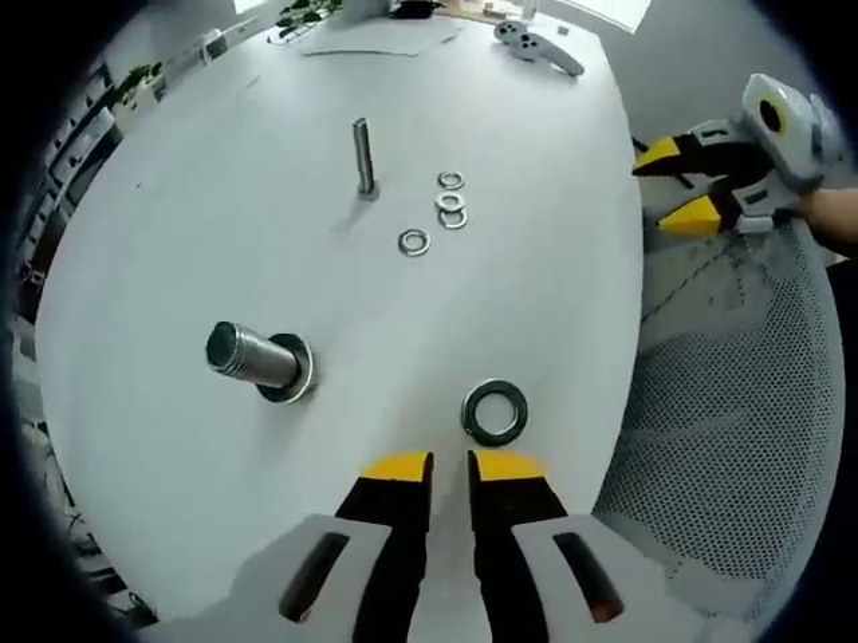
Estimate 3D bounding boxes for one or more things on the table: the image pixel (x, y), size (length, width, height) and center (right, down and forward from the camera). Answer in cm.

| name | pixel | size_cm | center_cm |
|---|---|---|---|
| thin metal bolt | [236, 351] | [1.9, 1.8, 6.7] | [-7.2, 1.9, 11.2] |

